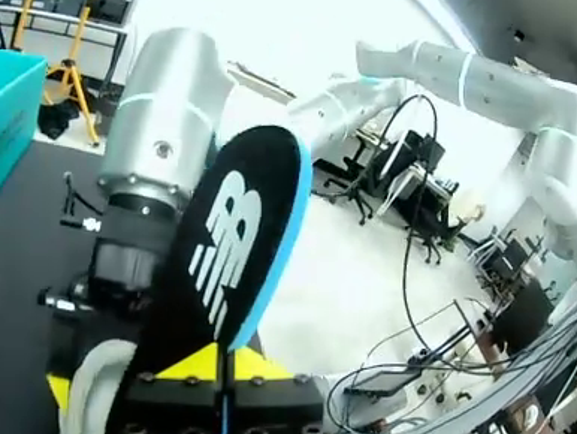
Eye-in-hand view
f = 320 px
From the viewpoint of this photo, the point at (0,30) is 1.41 m away.
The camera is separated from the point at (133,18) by 2.13 m.
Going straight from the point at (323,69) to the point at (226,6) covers 1.19 m.
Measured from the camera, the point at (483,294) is 4.38 m away.
